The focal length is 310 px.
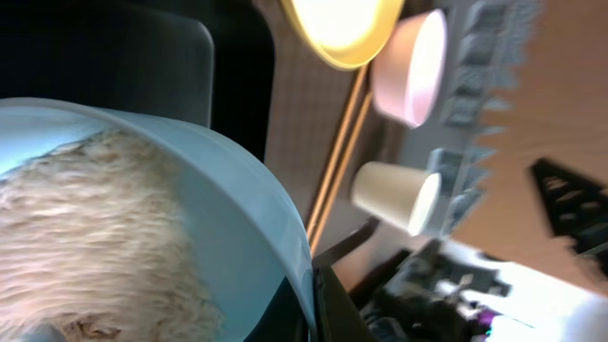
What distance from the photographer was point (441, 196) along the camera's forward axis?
0.434 meters

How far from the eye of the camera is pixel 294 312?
6.7cm

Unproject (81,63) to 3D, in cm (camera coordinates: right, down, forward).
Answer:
(-9.7, -4.7, 13.4)

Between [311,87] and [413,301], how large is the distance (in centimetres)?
42.4

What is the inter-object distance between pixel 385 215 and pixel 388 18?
0.696ft

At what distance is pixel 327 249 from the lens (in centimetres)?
37.6

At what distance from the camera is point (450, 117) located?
0.416 meters

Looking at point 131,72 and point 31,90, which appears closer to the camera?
point 31,90

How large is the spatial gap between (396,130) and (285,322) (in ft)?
1.363

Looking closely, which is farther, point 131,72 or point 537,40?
point 537,40

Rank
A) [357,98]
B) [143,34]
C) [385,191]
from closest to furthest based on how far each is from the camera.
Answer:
[143,34] < [357,98] < [385,191]

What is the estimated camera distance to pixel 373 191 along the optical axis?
0.365 meters

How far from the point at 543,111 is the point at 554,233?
2.092 ft

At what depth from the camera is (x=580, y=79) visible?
2.436 feet

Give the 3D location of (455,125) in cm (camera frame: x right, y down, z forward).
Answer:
(20.3, -6.2, 41.3)

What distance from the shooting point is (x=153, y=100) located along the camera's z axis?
0.164 m

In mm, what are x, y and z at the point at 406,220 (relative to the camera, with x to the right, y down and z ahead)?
(114, 55, 342)

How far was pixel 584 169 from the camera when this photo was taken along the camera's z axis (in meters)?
0.766

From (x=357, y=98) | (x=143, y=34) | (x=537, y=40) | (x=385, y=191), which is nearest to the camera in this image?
(x=143, y=34)

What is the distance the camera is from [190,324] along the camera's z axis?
0.135 m

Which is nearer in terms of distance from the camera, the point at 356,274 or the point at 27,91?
the point at 27,91

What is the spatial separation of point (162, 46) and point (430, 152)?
1.231ft

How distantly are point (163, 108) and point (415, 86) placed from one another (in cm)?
30.9
